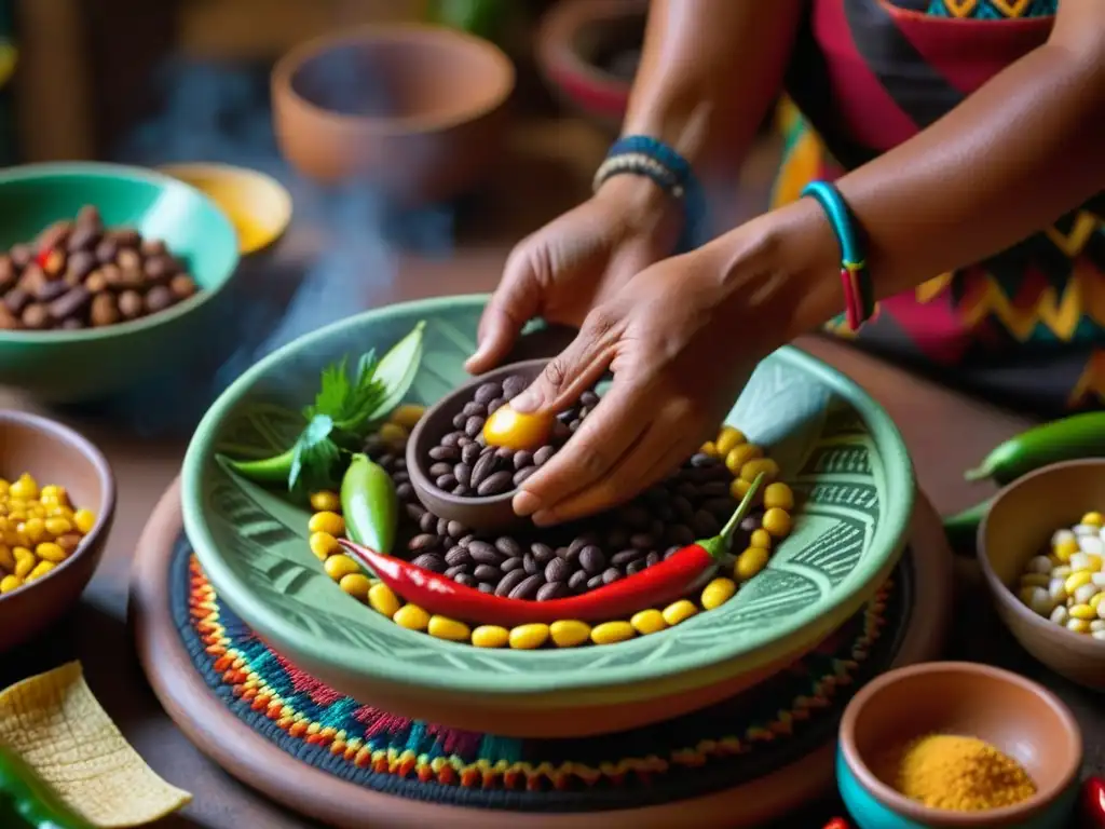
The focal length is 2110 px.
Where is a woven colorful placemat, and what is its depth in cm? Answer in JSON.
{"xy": [517, 761], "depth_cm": 97.6}
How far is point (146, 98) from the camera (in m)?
1.783
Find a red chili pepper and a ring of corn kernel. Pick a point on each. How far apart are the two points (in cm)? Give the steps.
Red chili pepper: pixel (553, 610), depth ≈ 100.3 cm
Ring of corn kernel: pixel (565, 629), depth ≈ 99.0 cm
Difference in the image plane ≈ 1.0 cm
Depth difference = 100.3 − 99.0 = 1.3 cm
Total distance = √(difference in the image plane² + depth difference²) = √(1.0² + 1.3²) = 1.6 cm
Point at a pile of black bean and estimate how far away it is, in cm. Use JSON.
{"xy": [578, 541], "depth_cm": 104.2}
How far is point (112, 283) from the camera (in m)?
1.267
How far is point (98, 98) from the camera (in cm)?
176.7
